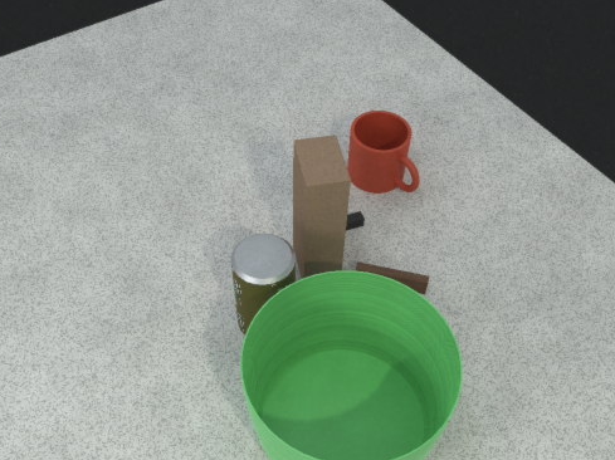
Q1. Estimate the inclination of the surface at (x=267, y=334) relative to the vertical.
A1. ~5 deg.

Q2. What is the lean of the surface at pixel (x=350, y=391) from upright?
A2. ~90 deg.

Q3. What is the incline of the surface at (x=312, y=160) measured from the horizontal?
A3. ~0 deg.

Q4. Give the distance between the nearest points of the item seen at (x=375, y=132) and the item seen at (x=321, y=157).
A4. ~3.8 in.

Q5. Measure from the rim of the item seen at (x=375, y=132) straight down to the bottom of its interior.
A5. ~2.6 in.

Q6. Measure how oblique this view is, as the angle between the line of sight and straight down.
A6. ~40 deg.

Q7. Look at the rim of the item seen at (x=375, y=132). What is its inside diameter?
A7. ~2.7 in.

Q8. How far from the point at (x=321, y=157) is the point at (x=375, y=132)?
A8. ~9.7 in.

